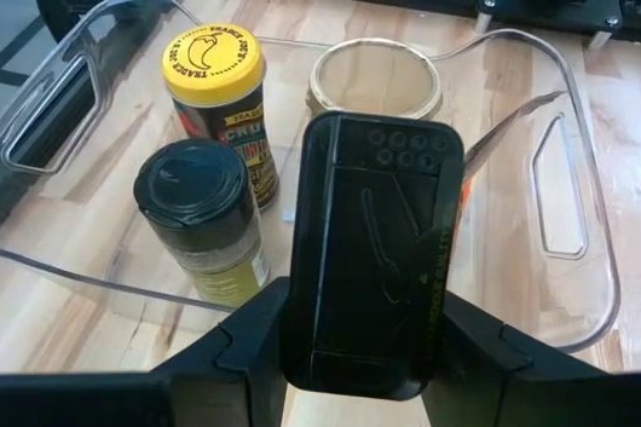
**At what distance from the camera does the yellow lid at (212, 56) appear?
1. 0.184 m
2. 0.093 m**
1.

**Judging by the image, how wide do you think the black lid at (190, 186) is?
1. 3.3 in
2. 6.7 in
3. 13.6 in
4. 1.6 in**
4.

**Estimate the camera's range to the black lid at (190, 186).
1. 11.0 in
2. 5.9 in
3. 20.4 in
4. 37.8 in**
2.

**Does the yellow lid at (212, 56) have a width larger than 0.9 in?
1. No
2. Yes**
2.

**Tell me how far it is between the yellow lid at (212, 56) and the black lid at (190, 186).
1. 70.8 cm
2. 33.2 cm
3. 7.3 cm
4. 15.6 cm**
3.

